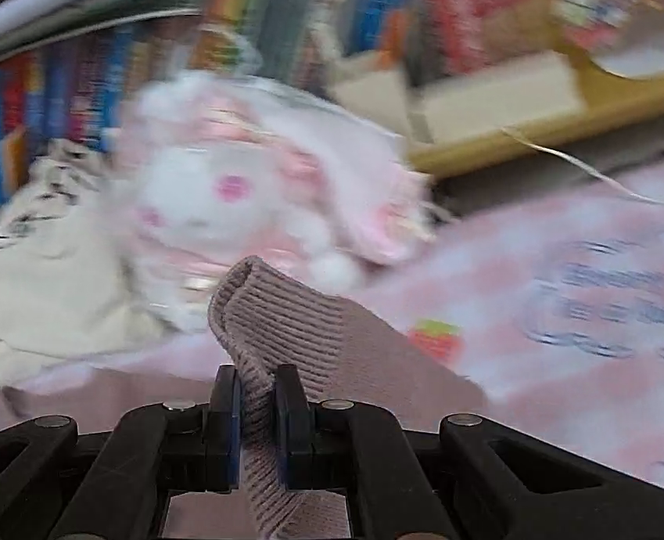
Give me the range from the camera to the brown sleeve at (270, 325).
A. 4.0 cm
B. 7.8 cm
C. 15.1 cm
C. 15.1 cm
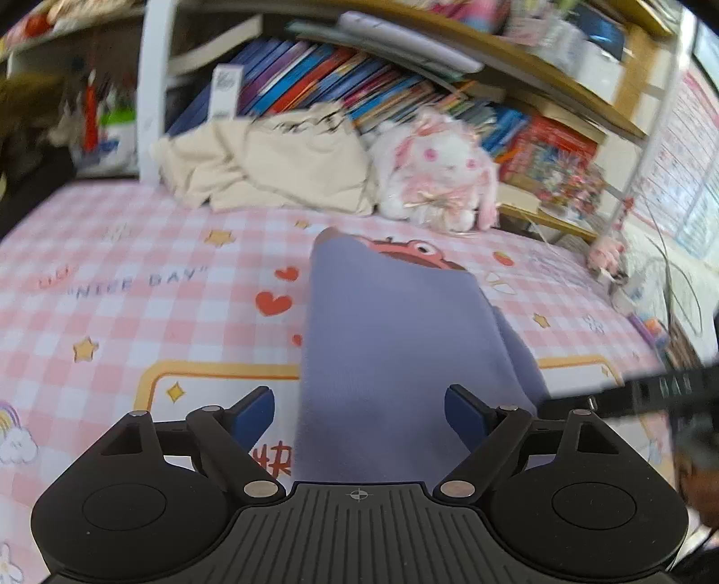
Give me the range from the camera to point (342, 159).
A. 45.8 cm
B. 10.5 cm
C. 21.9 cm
A. 45.8 cm
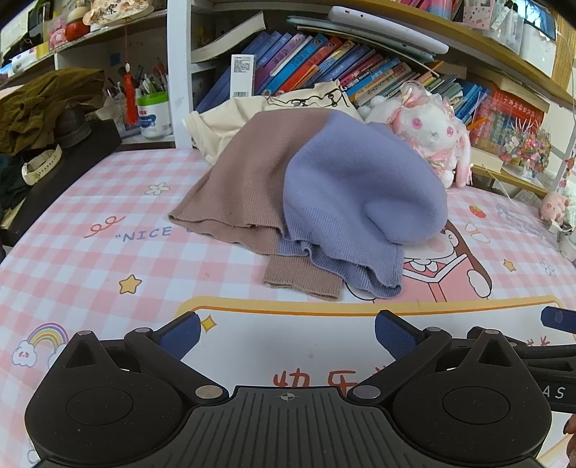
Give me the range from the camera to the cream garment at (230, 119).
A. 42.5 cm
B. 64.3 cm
A. 42.5 cm
